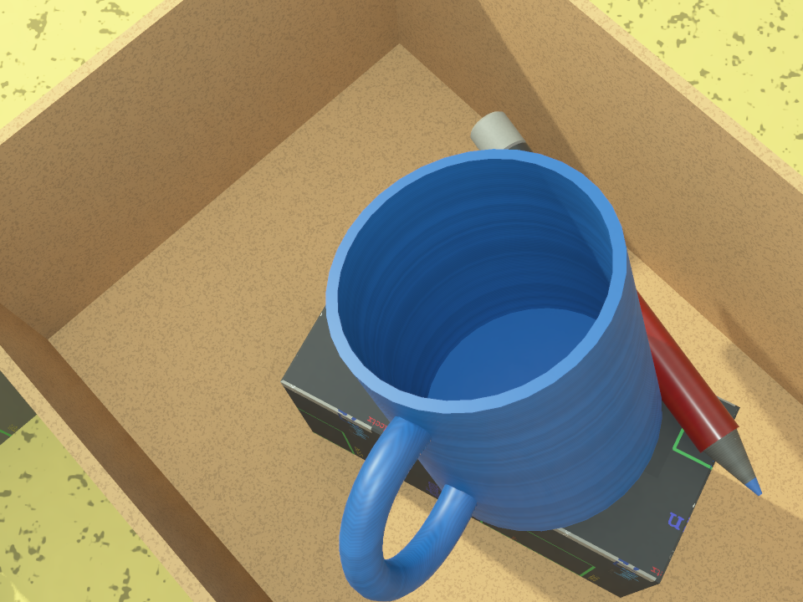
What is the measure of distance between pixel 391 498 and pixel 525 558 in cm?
16.1

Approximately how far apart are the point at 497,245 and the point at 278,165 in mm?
170

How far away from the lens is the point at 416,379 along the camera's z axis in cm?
30.4

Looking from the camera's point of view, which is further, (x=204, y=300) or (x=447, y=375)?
(x=204, y=300)

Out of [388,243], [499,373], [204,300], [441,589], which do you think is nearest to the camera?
[388,243]

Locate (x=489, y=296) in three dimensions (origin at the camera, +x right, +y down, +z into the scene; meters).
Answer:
(0.026, -0.001, 0.310)

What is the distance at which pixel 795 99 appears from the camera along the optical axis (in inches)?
17.18

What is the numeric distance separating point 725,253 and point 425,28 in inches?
5.93

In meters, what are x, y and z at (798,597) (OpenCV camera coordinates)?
(0.140, 0.105, 0.370)

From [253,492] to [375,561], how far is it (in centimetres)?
16.3

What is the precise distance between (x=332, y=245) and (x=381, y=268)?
15.3 cm

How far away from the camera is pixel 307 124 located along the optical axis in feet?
1.446

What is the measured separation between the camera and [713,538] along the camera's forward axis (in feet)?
1.241

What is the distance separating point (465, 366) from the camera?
1.033 feet

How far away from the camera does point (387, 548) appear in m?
0.383

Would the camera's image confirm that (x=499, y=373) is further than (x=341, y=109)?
No

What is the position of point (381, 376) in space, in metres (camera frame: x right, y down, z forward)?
(-0.005, 0.020, 0.271)

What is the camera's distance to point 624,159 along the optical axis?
1.193 ft

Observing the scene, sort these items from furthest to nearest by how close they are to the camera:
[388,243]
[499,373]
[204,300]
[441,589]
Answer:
[204,300] → [441,589] → [499,373] → [388,243]

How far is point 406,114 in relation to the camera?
1.443 ft

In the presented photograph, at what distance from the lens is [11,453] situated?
0.405 metres

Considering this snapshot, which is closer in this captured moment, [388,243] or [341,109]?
[388,243]
